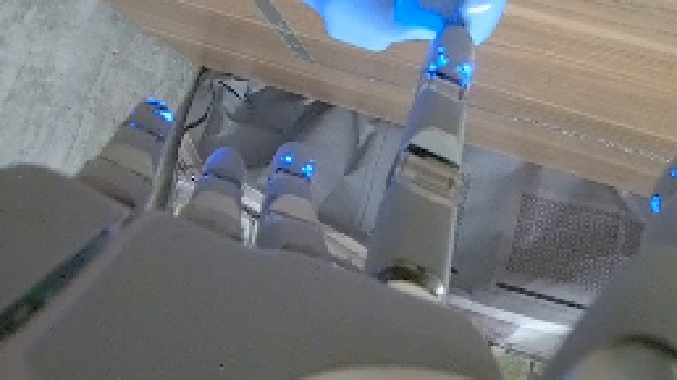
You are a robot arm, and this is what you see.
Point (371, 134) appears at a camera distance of 81.4 centimetres.
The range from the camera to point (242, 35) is 55.4 centimetres.
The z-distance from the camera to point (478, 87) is 46.9 centimetres.
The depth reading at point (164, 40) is 72.5 centimetres.
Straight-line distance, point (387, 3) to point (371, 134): 64.6 centimetres.
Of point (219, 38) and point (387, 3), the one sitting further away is point (219, 38).
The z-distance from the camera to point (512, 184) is 78.7 centimetres.
